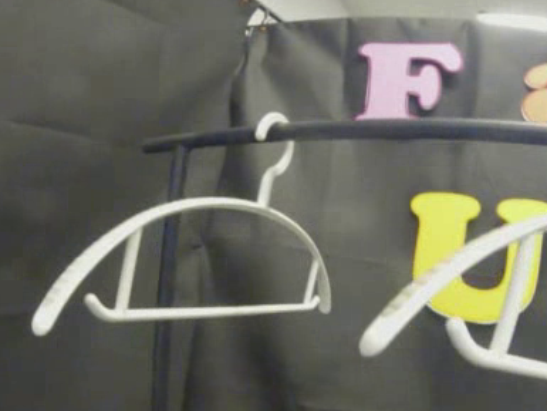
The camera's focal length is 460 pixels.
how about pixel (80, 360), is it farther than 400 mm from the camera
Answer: yes
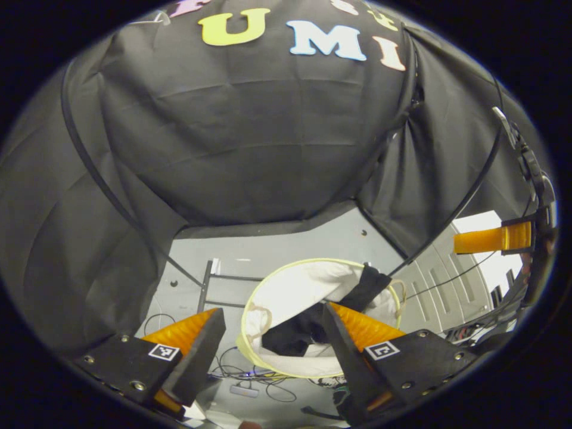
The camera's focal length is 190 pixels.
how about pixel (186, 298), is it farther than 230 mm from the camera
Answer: yes
